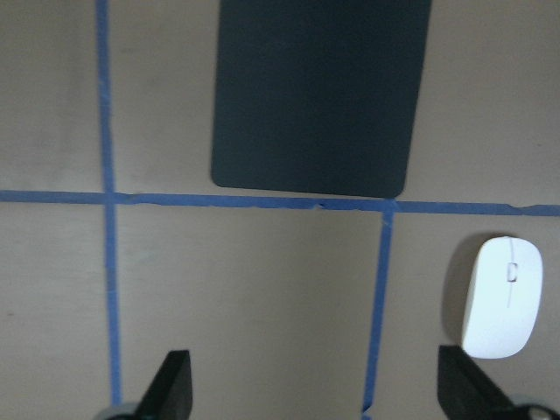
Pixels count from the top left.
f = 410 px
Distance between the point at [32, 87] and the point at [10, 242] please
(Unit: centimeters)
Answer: 13.5
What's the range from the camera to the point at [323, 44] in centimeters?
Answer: 31.7
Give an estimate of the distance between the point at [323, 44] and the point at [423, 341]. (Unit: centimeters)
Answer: 27.4
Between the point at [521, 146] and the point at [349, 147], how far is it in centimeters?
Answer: 14.3
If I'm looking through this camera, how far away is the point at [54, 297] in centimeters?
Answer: 36.3
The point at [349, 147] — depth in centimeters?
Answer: 33.5
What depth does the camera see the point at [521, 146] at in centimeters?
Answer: 33.5
